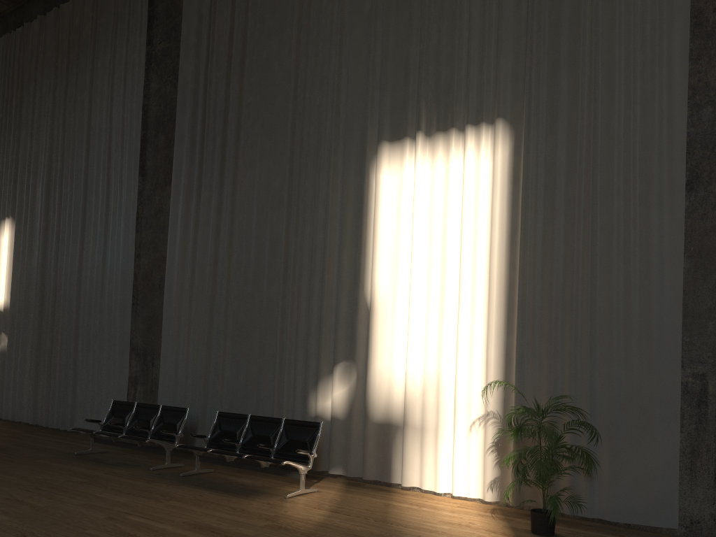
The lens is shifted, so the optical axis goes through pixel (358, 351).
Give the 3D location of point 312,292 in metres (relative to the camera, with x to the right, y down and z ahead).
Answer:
(-0.63, -0.81, 8.48)

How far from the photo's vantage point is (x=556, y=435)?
19.6 ft

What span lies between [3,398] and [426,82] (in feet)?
36.2

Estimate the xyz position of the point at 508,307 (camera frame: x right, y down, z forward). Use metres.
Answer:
(1.70, -0.50, 6.95)

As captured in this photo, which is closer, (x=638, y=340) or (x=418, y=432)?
(x=638, y=340)

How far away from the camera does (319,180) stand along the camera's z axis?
27.9ft

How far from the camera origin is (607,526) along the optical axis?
246 inches

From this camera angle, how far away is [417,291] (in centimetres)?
756

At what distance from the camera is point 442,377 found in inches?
287

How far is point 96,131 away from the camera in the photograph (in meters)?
11.7

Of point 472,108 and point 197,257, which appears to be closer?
point 472,108

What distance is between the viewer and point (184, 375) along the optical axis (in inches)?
388

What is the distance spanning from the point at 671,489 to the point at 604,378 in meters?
1.22

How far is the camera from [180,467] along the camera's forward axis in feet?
28.2

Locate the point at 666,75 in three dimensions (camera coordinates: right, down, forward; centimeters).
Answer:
(308, -276, 614)

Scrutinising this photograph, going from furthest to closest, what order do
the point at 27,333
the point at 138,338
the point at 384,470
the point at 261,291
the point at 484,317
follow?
the point at 27,333
the point at 138,338
the point at 261,291
the point at 384,470
the point at 484,317

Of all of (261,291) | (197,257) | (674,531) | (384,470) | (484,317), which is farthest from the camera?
(197,257)

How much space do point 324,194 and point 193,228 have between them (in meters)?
2.59

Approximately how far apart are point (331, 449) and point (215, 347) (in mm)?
2774

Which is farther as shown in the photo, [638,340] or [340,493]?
[340,493]

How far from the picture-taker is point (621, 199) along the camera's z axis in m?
6.31

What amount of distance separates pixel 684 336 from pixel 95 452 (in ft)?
27.2

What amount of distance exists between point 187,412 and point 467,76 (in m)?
5.75
